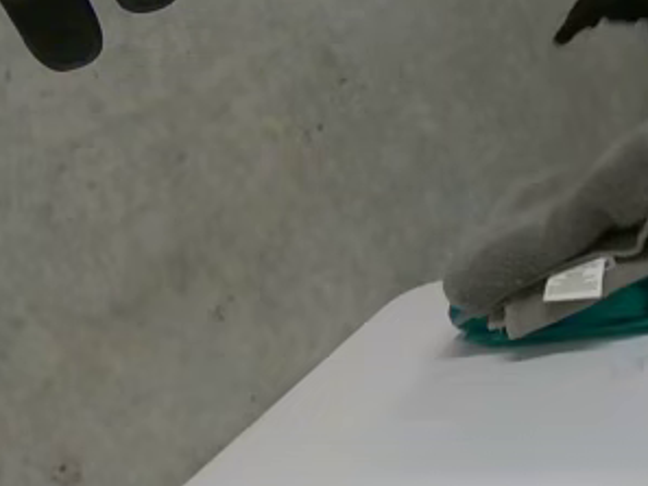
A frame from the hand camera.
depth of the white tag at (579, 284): 585 mm
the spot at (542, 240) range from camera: 597 mm
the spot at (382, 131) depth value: 1019 mm
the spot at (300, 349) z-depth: 871 mm
